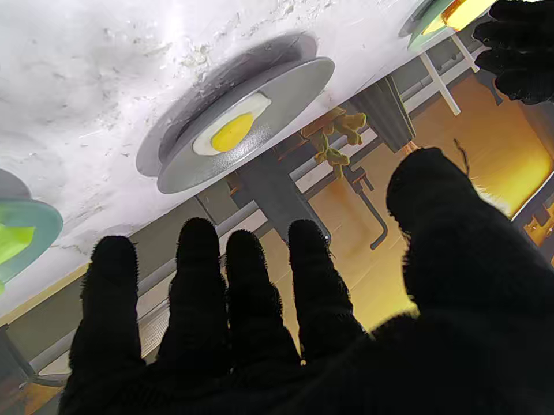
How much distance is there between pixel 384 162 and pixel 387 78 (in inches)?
7.90

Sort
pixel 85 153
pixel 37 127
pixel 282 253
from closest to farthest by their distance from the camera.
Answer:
pixel 37 127 < pixel 85 153 < pixel 282 253

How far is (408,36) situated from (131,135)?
0.433 m

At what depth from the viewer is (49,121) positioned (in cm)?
12.6

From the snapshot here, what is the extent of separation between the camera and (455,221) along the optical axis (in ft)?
0.214

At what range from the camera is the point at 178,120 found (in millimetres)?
210

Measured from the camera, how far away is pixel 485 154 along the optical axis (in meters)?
0.828

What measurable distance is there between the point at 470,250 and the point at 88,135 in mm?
167

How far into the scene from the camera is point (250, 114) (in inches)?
10.33

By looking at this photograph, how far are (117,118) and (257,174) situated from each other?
43.6 centimetres

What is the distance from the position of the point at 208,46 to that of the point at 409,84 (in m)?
0.732

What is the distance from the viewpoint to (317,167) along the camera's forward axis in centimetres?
64.4

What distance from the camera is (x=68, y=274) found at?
0.392m

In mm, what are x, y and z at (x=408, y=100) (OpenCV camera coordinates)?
(303, -250, 759)

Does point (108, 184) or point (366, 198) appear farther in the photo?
point (366, 198)

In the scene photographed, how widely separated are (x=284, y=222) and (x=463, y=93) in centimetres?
60.4

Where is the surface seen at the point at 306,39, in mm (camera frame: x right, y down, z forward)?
(21, -121, 229)

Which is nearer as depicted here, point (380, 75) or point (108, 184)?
point (108, 184)

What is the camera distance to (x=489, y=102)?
0.865 meters

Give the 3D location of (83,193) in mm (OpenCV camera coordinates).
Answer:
(-137, -10, 212)

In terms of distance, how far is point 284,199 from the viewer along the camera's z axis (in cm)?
60.9

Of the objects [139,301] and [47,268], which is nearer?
[47,268]

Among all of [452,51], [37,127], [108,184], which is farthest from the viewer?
[452,51]
